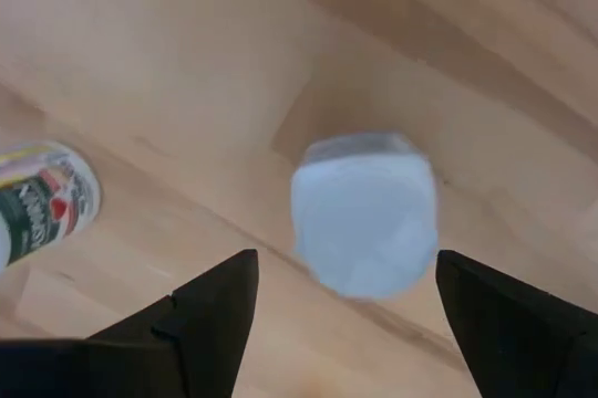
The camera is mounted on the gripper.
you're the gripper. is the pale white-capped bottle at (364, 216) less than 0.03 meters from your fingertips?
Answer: Yes
